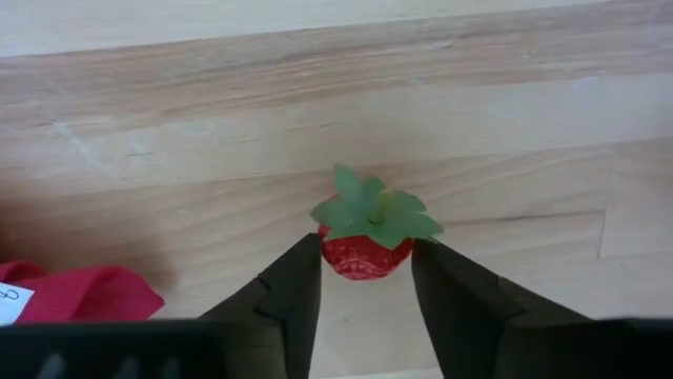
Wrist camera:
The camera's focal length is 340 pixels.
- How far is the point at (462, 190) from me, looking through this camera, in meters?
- ~0.127 meters.
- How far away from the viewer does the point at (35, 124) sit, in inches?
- ~4.5 inches.
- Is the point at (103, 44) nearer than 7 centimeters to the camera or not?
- No.
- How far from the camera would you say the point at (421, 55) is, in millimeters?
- ~113 millimeters.
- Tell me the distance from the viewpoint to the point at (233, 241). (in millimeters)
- ~129 millimeters.
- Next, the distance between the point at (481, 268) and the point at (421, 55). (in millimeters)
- ~72 millimeters.
